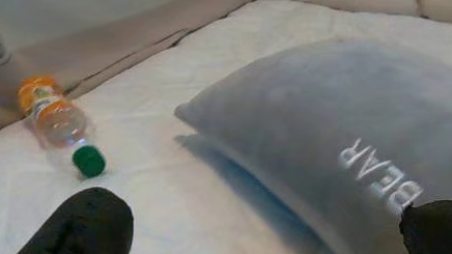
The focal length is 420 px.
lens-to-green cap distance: 428 mm
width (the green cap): 27 mm
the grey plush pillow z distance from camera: 309 mm
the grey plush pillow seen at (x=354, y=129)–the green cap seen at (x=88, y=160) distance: 264 mm
